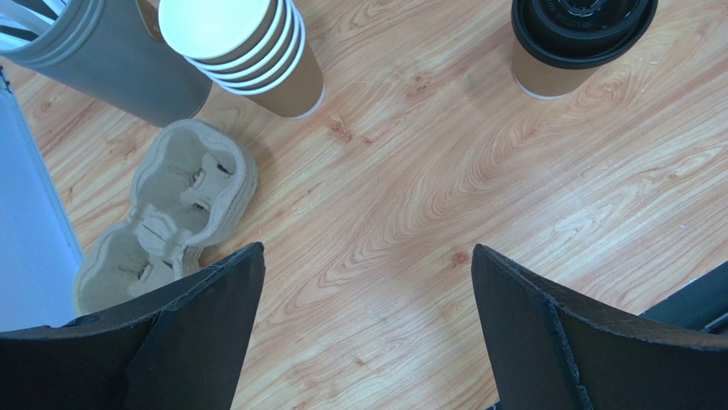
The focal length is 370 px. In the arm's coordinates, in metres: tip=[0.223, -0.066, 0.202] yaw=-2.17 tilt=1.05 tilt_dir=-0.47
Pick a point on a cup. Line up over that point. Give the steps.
Cup: pixel (575, 33)
Where the gripper would land: (418, 263)
Offset right in the picture ≈ 0.113 m
Offset up in the picture ≈ 0.143 m
Picture right, in the arm's axes = (cos(yaw), sin(yaw)) = (cos(-2.17), sin(-2.17)) = (-0.564, -0.826)
Picture up, in the arm's axes = (-sin(yaw), cos(yaw)) = (0.826, -0.564)
Move = offset right × picture right + offset up × picture up = 0.113 × (-0.564, -0.826) + 0.143 × (0.826, -0.564) = (0.054, -0.174) m
Target = tip + move = (0.223, -0.066) + (0.054, -0.174) = (0.277, -0.240) m
Distance to move = √(0.054² + (-0.174)²) = 0.182 m
Lined up before the move (within 0.02 m)? 0.182 ≥ 0.02, so no
